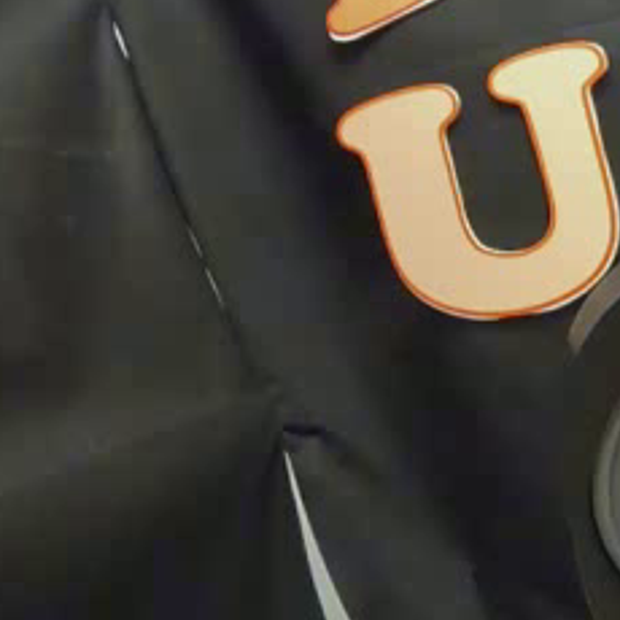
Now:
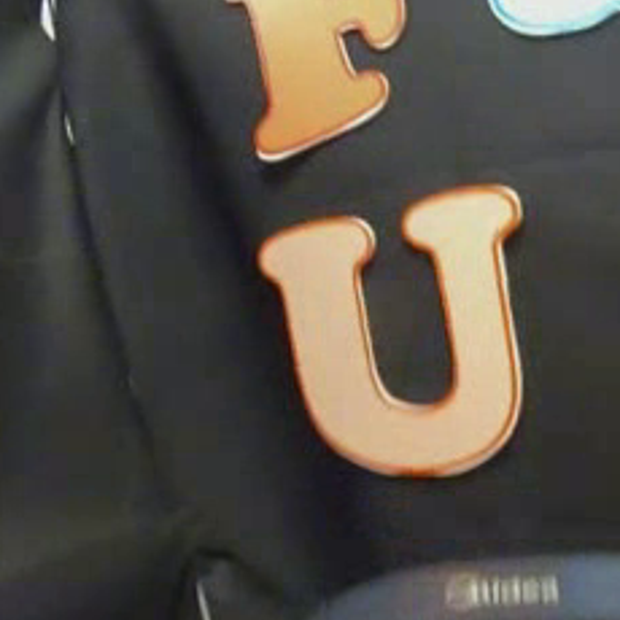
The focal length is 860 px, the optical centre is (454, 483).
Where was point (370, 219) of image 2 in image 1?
[453, 83]
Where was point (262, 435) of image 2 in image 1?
[342, 309]
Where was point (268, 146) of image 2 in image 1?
[340, 29]
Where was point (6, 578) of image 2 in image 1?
[109, 458]
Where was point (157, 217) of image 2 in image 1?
[219, 113]
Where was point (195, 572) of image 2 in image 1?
[285, 450]
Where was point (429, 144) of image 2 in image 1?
[501, 16]
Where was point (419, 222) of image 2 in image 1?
[505, 78]
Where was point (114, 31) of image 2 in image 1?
out of view
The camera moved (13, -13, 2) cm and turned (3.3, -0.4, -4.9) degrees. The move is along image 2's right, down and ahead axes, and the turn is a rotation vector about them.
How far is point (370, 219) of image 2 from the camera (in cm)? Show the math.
In image 1: (453, 83)
Lens distortion: too large to triangulate
Estimated depth ~ 87.8 cm
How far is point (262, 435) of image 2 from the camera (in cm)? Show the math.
In image 1: (342, 309)
Lens distortion: too large to triangulate
Estimated depth ~ 103.5 cm
